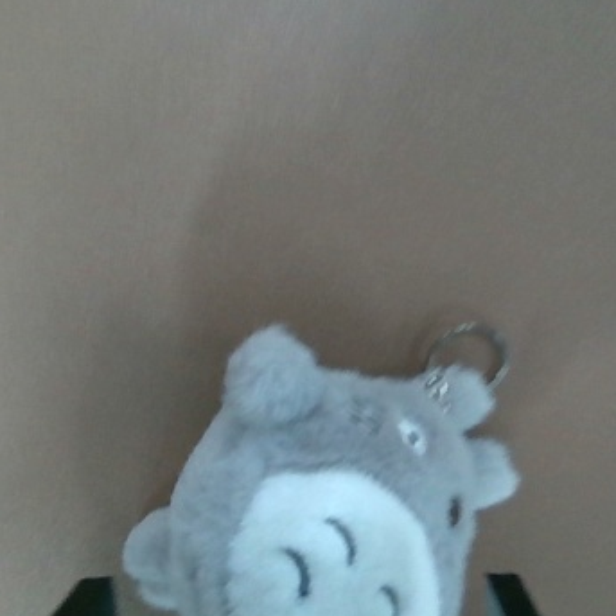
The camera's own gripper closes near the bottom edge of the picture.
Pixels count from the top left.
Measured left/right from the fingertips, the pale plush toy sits 0.3 cm to the right.
